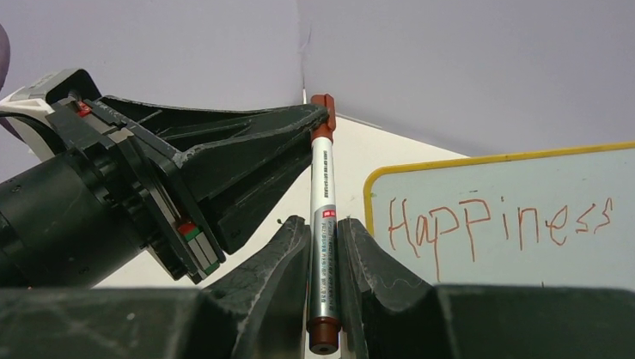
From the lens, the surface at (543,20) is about 520 millimetres away.
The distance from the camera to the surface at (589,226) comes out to 322 millimetres.
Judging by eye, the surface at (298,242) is 111 millimetres from the camera.
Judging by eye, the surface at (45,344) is 30 millimetres from the camera.
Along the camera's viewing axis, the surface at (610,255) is 328 millimetres out.
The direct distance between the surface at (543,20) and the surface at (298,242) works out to 582 millimetres.
